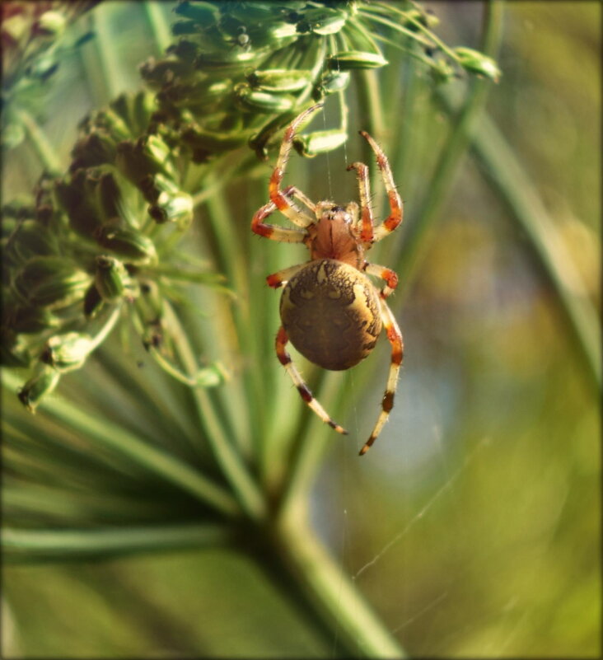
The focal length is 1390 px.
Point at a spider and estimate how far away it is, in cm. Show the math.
Location: (333, 278)
Edge pixels: (313, 105), (360, 454)
Size in the image = √((360 − 313)² + (454 − 105)²) = 352 px
Physical size ≈ 3.0 cm
Depth = focal length × physical size ÷ size in the image = 1390 × 3.0 ÷ 352 = 11.8 cm
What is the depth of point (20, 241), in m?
0.126
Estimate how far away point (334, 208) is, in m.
0.120
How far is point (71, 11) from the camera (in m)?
0.143
